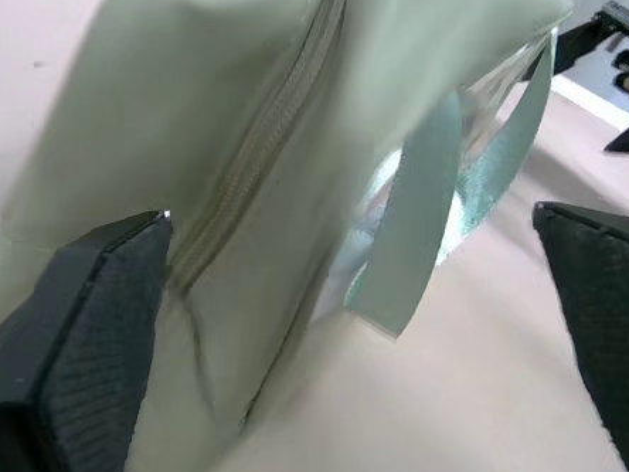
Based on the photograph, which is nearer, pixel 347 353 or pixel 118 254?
pixel 118 254

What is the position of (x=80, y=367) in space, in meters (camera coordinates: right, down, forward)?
(-0.027, 0.015, 0.065)

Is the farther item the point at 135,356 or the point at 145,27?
the point at 145,27

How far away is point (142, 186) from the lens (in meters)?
0.123

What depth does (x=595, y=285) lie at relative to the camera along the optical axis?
85 mm

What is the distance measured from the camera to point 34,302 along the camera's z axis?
6.8 centimetres

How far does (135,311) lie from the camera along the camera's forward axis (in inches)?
3.19

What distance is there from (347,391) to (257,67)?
15.6 centimetres

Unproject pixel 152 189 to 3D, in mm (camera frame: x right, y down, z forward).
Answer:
(-36, -11, 124)

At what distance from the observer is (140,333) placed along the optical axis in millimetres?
83

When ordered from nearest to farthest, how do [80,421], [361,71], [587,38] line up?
[80,421], [361,71], [587,38]

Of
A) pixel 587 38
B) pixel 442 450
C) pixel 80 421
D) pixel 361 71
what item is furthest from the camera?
pixel 587 38

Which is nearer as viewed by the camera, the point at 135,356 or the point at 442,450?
the point at 135,356

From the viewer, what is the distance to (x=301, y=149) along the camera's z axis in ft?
0.375

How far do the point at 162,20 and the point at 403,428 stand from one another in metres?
0.184

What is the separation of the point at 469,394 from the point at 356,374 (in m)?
0.057

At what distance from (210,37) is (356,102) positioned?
33 millimetres

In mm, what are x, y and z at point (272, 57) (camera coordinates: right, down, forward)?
(-8, -37, 113)

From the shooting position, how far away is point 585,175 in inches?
19.68

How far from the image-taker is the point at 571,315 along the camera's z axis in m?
0.094

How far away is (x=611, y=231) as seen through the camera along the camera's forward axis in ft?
0.267

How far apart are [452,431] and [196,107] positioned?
0.602 ft
